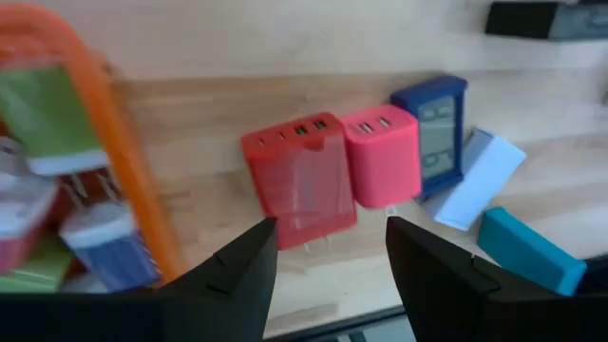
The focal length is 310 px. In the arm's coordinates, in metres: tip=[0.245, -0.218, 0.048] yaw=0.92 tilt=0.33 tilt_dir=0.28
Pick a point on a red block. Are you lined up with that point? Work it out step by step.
Red block: pixel (299, 180)
Spot straight below the gripper: (310, 179)
Offset right in the image ≈ -0.004 m
Offset up in the image ≈ 0.001 m
Image right, in the arm's axes = (cos(yaw), sin(yaw)) = (cos(0.92), sin(0.92)) = (0.606, 0.796)
Image up, in the arm's axes = (-sin(yaw), cos(yaw)) = (-0.796, 0.606)
Move = offset right × image right + offset up × image up = -0.004 × (0.606, 0.796) + 0.001 × (-0.796, 0.606) = (-0.003, -0.003) m
New position = tip + move = (0.245, -0.218) + (-0.003, -0.003) = (0.242, -0.221) m
Length of the move = √((-0.003)² + (-0.003)²) = 0.004 m
Lined up (within 0.02 m)? 0.004 < 0.02, so yes
